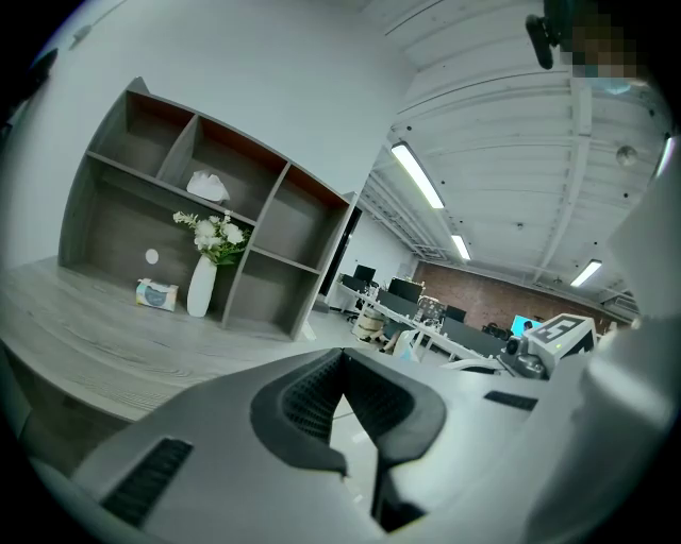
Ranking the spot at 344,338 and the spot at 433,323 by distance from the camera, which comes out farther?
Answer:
The spot at 344,338.
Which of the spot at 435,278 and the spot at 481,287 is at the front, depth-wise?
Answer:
The spot at 481,287.
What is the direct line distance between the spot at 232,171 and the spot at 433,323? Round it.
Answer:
2.6 metres.
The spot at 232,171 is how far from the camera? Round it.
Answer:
0.4 metres.
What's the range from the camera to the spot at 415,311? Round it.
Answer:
2.2 metres.
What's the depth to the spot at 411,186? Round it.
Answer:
2.4 metres.
